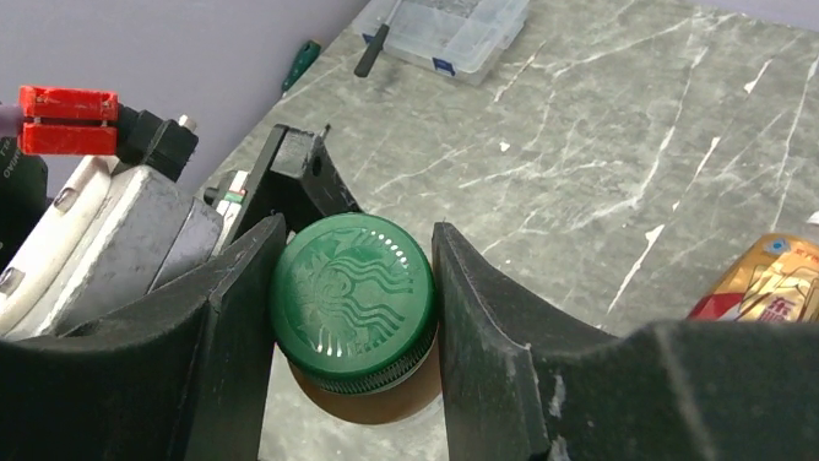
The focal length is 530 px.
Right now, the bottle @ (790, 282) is 399 mm from the gripper tips.
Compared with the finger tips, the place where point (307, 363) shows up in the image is lower.
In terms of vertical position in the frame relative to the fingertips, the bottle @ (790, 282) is further down.
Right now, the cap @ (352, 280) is 30 mm from the gripper tips.
